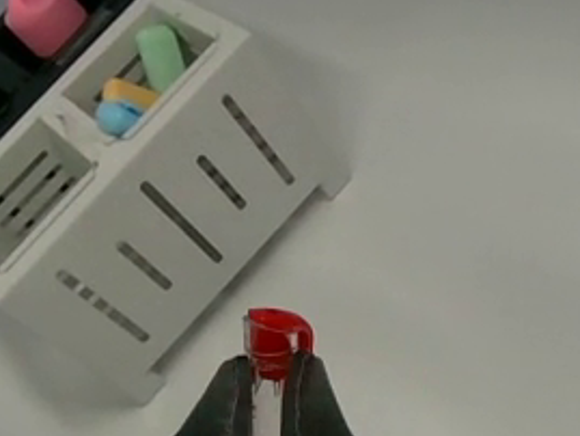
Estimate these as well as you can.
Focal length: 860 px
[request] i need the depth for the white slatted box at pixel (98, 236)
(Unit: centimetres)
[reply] 43.2 cm
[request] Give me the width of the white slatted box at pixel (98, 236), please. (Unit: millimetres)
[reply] 183 mm
